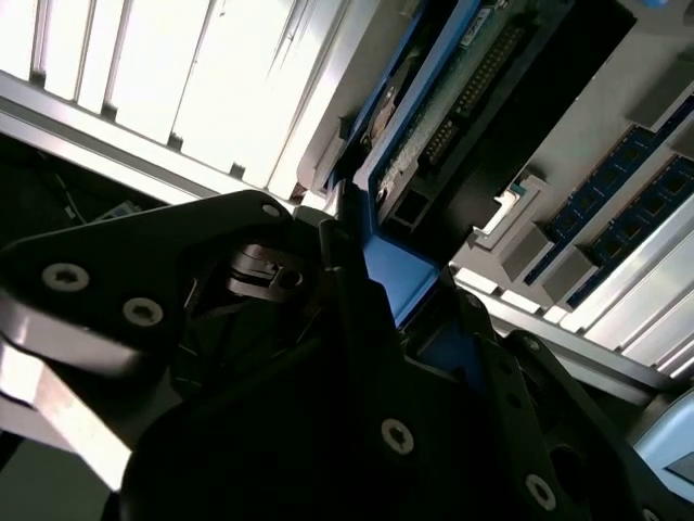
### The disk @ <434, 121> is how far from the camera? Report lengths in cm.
11 centimetres

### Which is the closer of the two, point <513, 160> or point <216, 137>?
point <513, 160>

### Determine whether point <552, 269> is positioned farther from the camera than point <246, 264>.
yes

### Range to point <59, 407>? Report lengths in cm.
6 centimetres

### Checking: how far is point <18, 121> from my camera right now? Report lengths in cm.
25 centimetres

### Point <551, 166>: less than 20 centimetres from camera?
no

